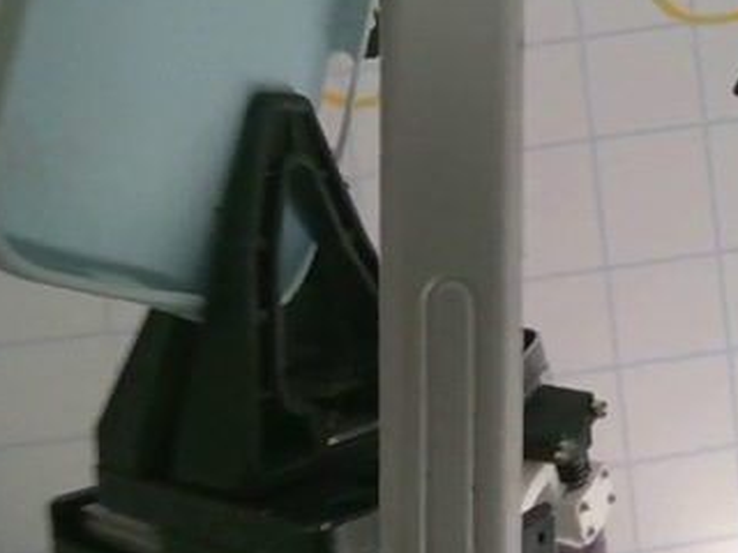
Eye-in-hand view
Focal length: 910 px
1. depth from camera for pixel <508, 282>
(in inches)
2.5 in or so.
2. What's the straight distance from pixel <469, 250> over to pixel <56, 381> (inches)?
Just about 22.2 in.
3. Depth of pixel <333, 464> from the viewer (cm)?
17.1 cm.
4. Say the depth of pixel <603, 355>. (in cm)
Around 59.3 cm.
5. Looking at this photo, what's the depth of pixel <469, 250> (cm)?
It's 6.2 cm away.
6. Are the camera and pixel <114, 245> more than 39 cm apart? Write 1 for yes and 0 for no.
0
